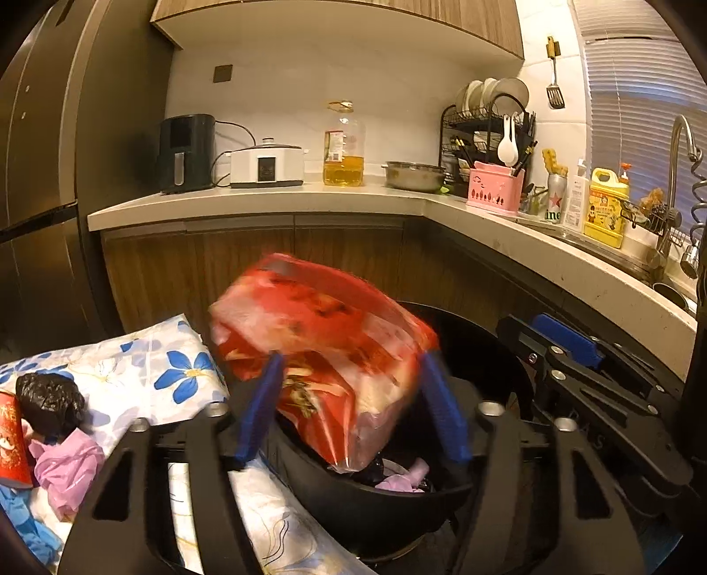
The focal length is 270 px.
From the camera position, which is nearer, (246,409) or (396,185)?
(246,409)

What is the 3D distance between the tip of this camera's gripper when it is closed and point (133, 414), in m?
0.259

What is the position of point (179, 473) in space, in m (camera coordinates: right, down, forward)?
(-0.144, 0.154, 0.154)

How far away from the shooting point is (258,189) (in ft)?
2.290

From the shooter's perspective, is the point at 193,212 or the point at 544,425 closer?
the point at 544,425

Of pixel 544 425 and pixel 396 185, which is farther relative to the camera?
pixel 396 185

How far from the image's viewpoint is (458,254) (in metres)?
0.581

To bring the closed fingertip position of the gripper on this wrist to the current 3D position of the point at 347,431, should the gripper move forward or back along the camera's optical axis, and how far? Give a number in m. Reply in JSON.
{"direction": "back", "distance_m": 0.019}

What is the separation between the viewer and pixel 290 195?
610mm

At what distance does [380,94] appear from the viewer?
1.010m

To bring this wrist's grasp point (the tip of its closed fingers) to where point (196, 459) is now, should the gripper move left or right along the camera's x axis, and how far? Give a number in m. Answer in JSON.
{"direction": "left", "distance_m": 0.039}

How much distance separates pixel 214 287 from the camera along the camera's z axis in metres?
0.677

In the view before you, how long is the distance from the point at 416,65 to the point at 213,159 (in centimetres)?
104.5

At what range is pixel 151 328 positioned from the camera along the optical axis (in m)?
0.366

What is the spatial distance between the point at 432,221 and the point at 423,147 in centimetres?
69.4

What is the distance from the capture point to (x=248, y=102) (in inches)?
35.94

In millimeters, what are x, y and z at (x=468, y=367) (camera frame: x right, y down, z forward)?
(128, 86, 272)

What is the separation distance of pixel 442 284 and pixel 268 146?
68.5 centimetres

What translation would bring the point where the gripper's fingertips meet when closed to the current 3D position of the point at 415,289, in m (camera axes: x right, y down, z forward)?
(0.188, -0.037, 0.658)

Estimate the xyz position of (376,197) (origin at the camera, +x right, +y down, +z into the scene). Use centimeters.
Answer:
(6.2, -22.8, 64.9)

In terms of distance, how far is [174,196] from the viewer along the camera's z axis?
66.9cm

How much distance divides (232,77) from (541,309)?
135.1cm

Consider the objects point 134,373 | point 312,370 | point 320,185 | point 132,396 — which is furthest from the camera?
point 320,185

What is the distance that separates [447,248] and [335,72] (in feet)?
3.170

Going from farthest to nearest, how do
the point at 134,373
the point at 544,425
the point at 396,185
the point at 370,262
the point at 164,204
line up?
1. the point at 396,185
2. the point at 370,262
3. the point at 164,204
4. the point at 134,373
5. the point at 544,425

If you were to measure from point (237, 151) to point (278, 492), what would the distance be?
0.925m

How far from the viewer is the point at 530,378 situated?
0.186m
